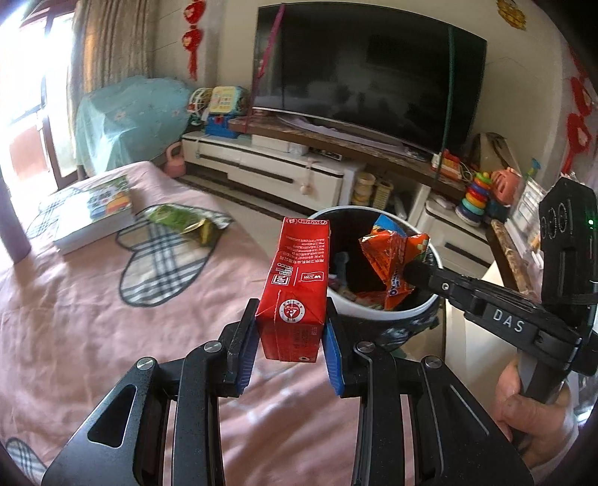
Prompt: The red carton at x=297, y=288 is how far from the camera in cm?
Response: 10.8 cm

Prompt: The book at x=93, y=212 is how far from the camera in cm?
Response: 28.2 cm

Prompt: The bin at x=389, y=318 is how far from the camera in cm?
Response: 20.6 cm

Prompt: The point at x=234, y=428 is how far from the camera in cm?
Response: 13.4 cm

Prompt: The point at x=236, y=236 is how far from the camera in cm?
Response: 30.3 cm

Prompt: The point at x=227, y=255 is how far from the camera in cm?
Response: 27.5 cm

Prompt: Please tell me the depth of the point at x=324, y=304 as seen from the camera. In cm, please.
Response: 10.1 cm

